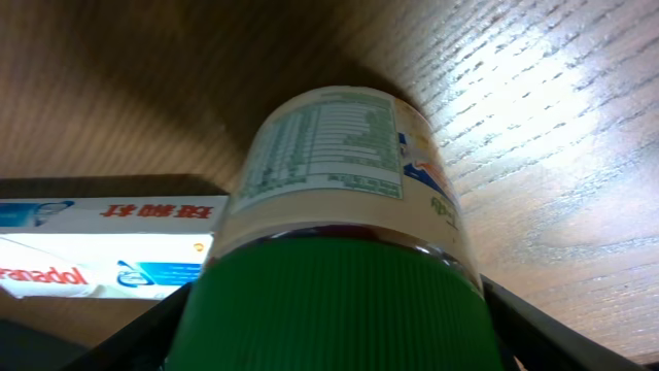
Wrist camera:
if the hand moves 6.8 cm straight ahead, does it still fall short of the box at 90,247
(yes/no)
No.
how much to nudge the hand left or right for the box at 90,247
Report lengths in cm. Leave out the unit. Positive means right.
-9.5
